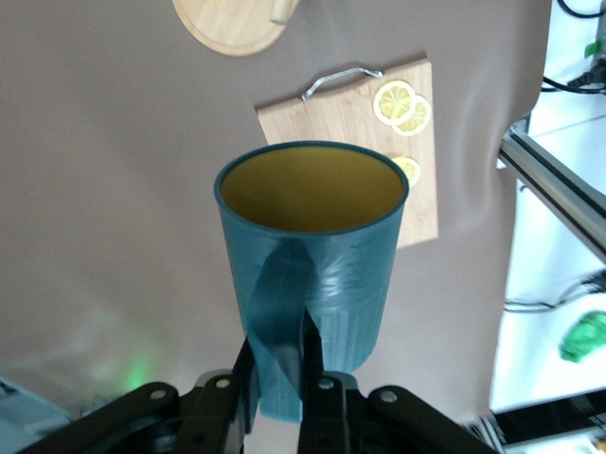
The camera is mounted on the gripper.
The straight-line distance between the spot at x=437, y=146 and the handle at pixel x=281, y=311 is 51.9 cm.
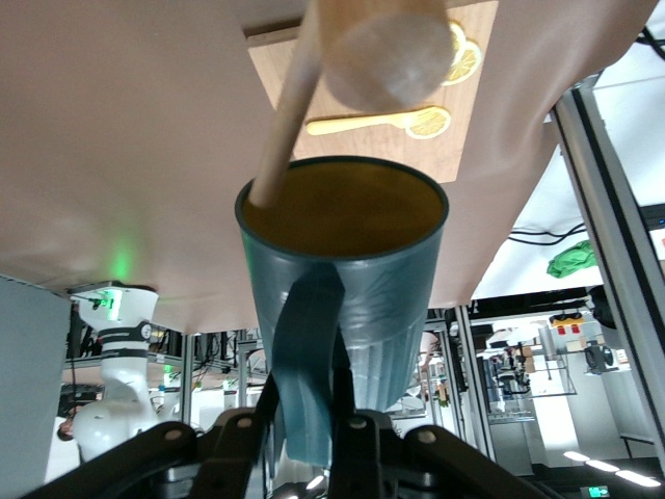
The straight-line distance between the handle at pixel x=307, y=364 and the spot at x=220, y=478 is 3.8 cm.
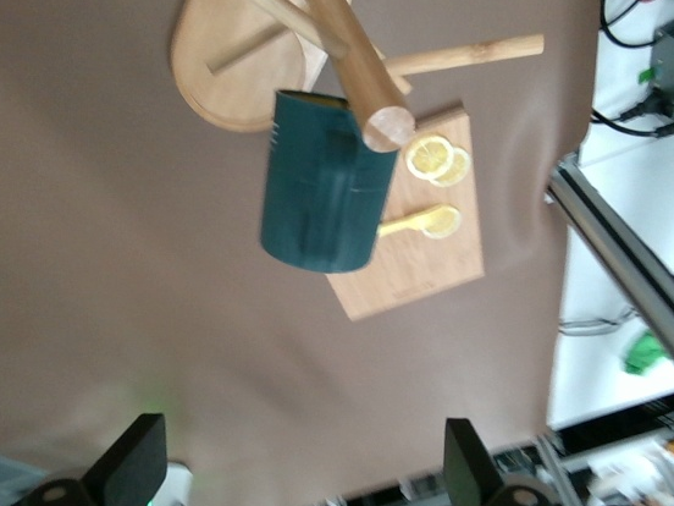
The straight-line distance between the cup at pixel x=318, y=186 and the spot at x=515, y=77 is 40.0 cm.
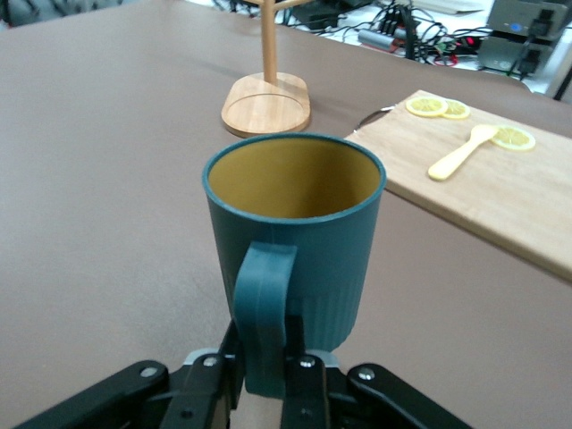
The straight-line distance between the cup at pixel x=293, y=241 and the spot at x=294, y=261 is 0.9 cm.
